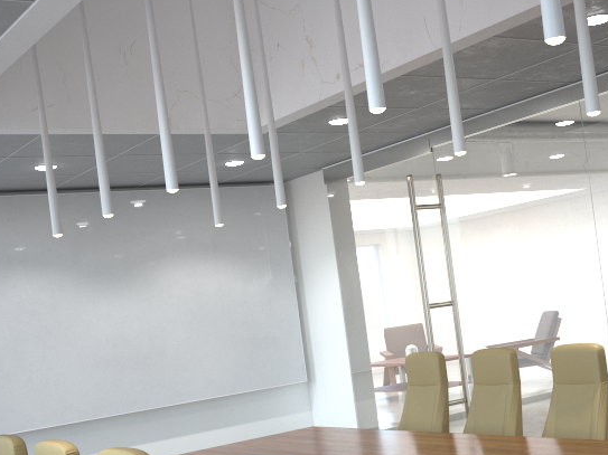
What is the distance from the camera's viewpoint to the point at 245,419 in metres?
12.0

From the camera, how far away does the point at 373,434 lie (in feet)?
23.3

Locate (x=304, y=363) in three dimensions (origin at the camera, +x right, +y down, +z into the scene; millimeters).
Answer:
(0, 1697, 12281)

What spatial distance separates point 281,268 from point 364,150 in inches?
85.7

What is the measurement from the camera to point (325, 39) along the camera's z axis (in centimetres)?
788

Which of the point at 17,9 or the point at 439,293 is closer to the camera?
the point at 17,9

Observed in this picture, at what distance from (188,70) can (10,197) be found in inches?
123

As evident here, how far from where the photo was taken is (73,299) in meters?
10.9

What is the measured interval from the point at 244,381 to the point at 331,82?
505cm

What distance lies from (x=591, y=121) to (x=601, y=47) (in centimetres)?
120

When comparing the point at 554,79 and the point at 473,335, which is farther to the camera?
the point at 473,335

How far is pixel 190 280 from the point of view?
1164cm

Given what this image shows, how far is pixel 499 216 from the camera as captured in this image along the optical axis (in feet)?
30.9

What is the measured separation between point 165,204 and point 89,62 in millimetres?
4965

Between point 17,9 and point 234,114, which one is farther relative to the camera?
point 234,114

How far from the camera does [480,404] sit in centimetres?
710

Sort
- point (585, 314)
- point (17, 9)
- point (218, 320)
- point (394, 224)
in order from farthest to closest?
point (218, 320), point (394, 224), point (585, 314), point (17, 9)

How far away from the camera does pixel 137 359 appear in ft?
36.6

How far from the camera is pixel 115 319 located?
1109cm

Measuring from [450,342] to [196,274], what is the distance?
3.24m

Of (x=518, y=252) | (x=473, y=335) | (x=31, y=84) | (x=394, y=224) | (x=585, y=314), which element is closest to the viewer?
(x=31, y=84)

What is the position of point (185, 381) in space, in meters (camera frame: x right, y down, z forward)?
(-1.36, 1.77, 11.42)

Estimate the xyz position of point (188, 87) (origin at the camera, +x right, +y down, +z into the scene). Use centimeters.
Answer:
(-96, -117, 858)
